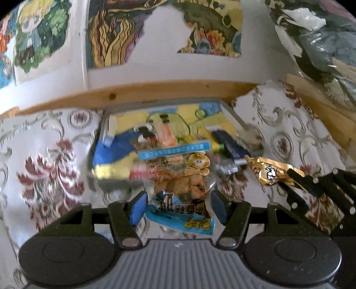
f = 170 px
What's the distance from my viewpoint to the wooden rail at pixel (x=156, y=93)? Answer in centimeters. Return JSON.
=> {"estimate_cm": 44.7}
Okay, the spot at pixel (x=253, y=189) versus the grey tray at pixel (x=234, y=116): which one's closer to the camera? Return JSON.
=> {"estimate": "spot at pixel (x=253, y=189)"}
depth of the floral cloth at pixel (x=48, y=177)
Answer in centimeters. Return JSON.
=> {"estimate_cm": 24.3}
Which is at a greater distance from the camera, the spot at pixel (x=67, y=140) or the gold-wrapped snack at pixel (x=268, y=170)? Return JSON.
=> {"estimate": "spot at pixel (x=67, y=140)"}
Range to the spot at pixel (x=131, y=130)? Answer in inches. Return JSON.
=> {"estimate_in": 16.3}
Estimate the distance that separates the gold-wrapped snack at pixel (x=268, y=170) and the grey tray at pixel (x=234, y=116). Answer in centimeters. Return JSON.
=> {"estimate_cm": 28.4}
